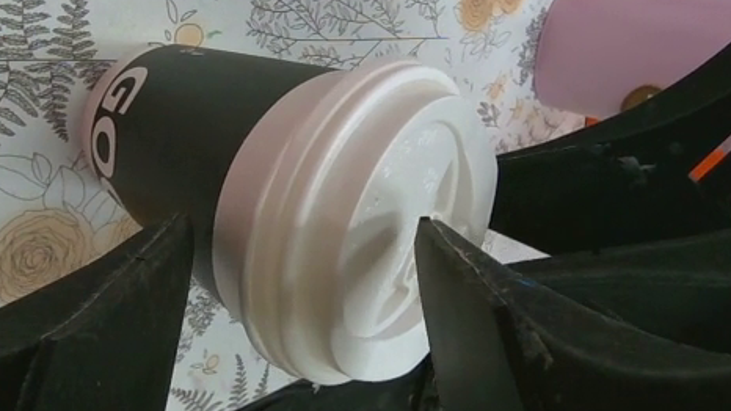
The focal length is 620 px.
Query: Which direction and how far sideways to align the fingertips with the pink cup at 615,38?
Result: 0.211 m to the right
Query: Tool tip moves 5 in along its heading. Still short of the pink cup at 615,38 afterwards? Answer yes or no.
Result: yes
